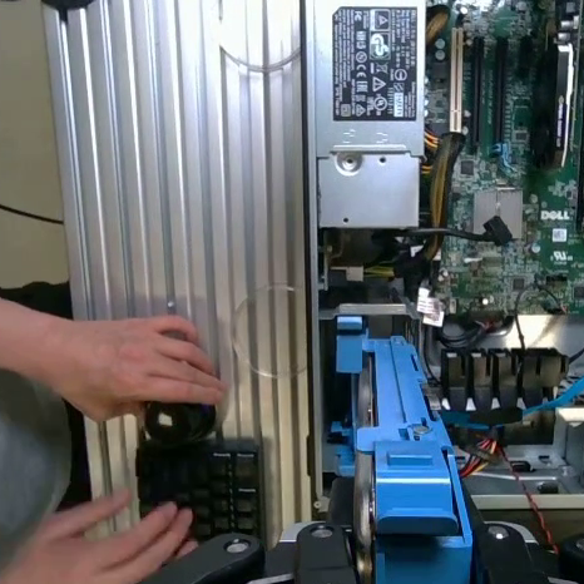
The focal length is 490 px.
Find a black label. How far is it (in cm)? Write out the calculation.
Position in the image: (375, 53)
Endpoints: (333, 63), (416, 63)
Span in pixels = 416 - 333 = 83 px
True span ≈ 4.9 cm
Distance from the camera = focal length · true span / span in pixels = 490 · 4.9 / 83 = 28.9 cm
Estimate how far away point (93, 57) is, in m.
0.455
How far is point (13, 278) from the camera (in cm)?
133.3
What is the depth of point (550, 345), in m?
0.490
